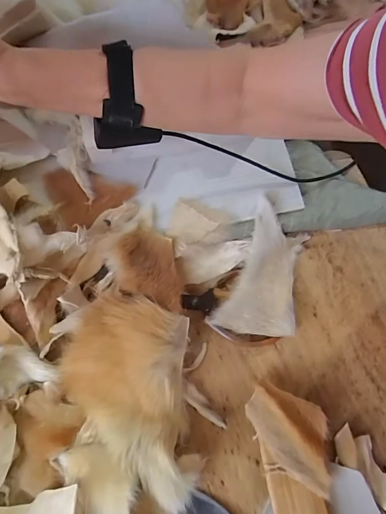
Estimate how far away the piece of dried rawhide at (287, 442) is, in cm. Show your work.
Edge pixels: (255, 386), (329, 497)
Actual span ≈ 13.7 cm
Span in pixels = √((329 − 255)² + (497 − 386)²) = 133 px
Focal length ≈ 360 px
Distance = focal length × actual span ÷ span in pixels = 360 × 13.7 ÷ 133 = 37.1 cm
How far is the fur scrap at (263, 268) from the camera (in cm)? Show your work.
Edge pixels: (265, 196), (210, 324)
Actual span ≈ 17.8 cm
Span in pixels = √((265 − 210)² + (324 − 196)²) = 139 px
Distance = focal length × actual span ÷ span in pixels = 360 × 17.8 ÷ 139 = 46.1 cm
